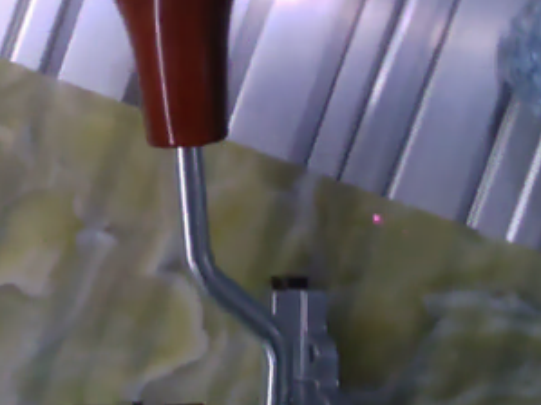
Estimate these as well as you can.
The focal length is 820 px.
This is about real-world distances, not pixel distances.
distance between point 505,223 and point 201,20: 0.19 meters
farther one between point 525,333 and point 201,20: point 525,333
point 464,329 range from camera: 0.39 meters
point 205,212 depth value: 0.29 meters
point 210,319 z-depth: 0.37 meters
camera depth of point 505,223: 0.39 meters
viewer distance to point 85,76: 0.36 meters
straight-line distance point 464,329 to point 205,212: 0.16 meters
